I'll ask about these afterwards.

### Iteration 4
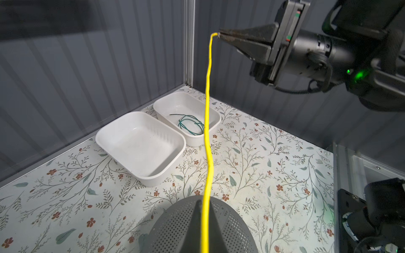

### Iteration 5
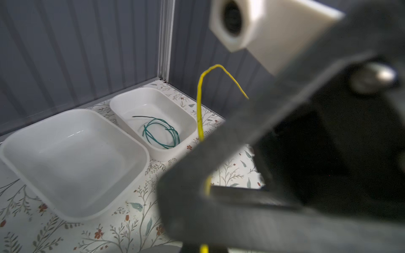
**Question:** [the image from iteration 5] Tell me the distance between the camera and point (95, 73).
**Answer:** Point (95, 73) lies at roughly 453 millimeters from the camera.

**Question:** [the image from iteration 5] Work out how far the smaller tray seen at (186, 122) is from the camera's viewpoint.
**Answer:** Seen from the camera, the smaller tray seen at (186, 122) lies at a depth of 459 millimeters.

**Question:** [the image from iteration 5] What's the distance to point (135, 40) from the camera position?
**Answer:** Point (135, 40) lies at roughly 514 millimeters from the camera.

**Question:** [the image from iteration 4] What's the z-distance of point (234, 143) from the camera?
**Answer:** Point (234, 143) sits 515 millimeters from the camera.

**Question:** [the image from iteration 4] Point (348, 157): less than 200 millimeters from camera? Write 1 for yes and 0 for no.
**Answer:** 0

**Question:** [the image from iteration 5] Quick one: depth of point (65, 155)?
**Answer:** The depth at point (65, 155) is 327 millimeters.

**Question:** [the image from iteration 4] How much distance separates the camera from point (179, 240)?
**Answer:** The camera is separated from point (179, 240) by 251 millimeters.

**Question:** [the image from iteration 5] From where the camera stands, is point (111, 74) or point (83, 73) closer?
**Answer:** For point (111, 74) versus point (83, 73), closer to the camera is point (83, 73).

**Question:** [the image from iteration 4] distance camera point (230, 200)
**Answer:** From where the picture was taken, point (230, 200) is about 372 millimeters away.

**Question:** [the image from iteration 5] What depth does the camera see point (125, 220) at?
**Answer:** Point (125, 220) has a depth from the camera of 279 millimeters.

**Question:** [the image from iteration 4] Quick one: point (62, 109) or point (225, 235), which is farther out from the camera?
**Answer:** Depth comparison of point (225, 235) and point (62, 109): the farther is point (62, 109).

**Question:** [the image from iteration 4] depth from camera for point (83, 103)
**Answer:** The distance from the camera to point (83, 103) is 457 millimeters.

